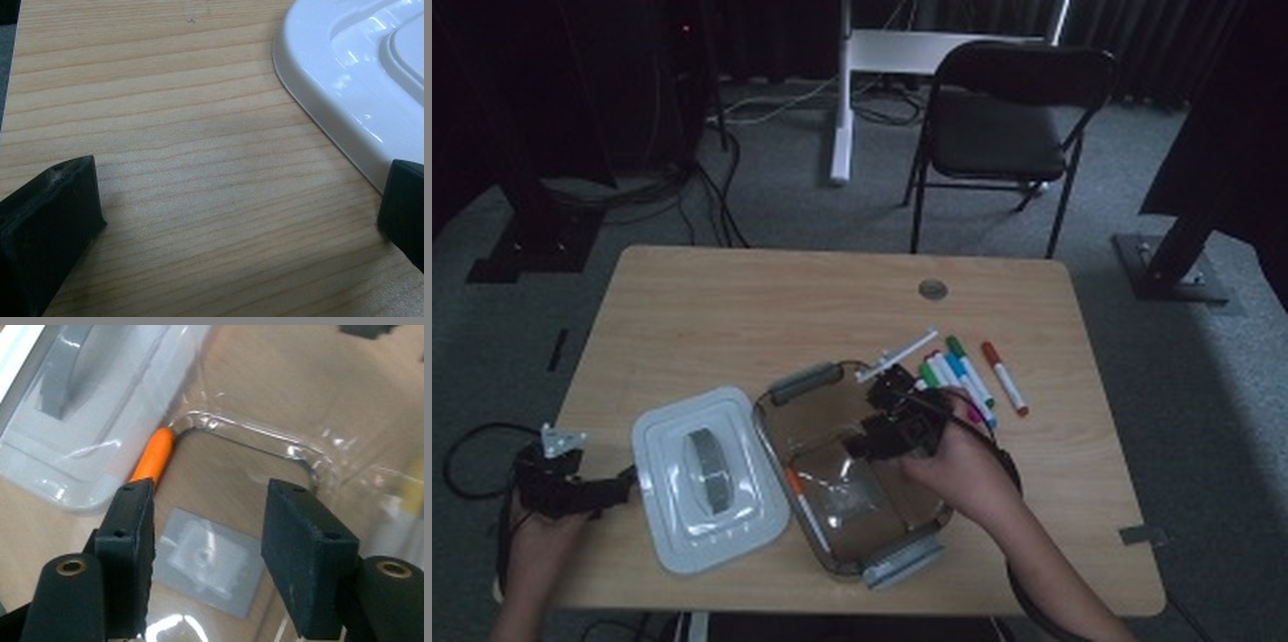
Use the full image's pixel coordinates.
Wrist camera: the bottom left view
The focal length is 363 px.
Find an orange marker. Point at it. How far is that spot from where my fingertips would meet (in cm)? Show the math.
Where the fingertips would meet: at (202, 513), depth ≈ 11.2 cm
Orange marker: at (153, 458), depth ≈ 24.9 cm
Ahead = object depth - fingertip depth = 24.9 - 11.2 = 13.7 cm
Right of the fingertips ≈ -2.3 cm
Down from the fingertips ≈ -3.0 cm
Straight-line distance = sqrt(ahead^2 + right^2 + down^2) = sqrt(13.7^2 + (-2.3)^2 + (-3.0)^2) = 14.2 cm
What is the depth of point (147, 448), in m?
0.256
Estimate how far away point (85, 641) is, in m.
0.053
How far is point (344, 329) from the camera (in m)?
0.153
